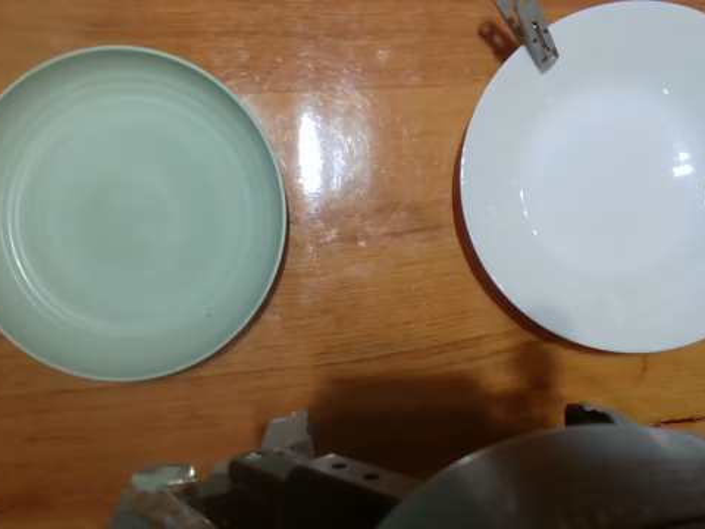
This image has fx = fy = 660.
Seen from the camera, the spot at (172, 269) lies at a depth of 0.418 m.
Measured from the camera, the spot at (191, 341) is 0.407 m away.
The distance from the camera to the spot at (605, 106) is 0.424 m.
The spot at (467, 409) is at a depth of 0.432 m.
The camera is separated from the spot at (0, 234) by 0.405 m.
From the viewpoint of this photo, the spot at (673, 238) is 0.429 m away.
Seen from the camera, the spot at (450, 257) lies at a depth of 0.430 m.
